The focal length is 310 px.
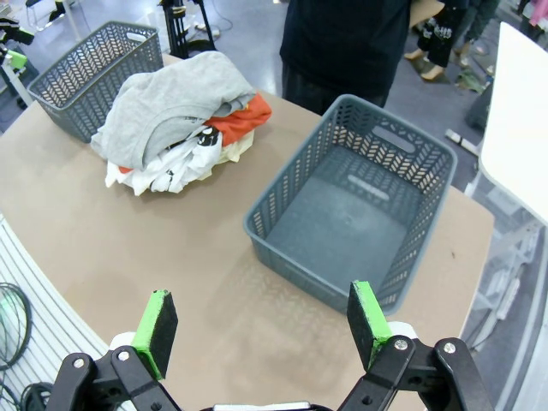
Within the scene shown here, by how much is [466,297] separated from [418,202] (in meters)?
0.198

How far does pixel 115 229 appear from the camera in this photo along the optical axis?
20.29 inches

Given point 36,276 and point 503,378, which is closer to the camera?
point 36,276

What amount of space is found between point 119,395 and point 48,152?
2.419 feet

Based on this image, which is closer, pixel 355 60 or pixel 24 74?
pixel 355 60

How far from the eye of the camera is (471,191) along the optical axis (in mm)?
1457

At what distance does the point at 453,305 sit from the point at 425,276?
75 millimetres

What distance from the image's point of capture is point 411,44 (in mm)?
2219

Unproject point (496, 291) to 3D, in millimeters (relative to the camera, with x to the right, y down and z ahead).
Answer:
(1101, 391, 1236)

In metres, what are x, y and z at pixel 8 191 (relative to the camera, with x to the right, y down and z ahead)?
(-0.645, -0.052, 0.552)

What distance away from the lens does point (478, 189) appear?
151.3cm

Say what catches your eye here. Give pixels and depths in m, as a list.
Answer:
- white T-shirt (154, 175): 0.477 m

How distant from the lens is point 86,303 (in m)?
0.454

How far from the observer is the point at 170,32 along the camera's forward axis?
1534mm

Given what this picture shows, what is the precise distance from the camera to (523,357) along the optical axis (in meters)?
1.143

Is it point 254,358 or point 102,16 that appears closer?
point 254,358

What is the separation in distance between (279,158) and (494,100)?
0.689 m

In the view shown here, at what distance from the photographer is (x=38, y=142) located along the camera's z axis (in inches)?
24.16
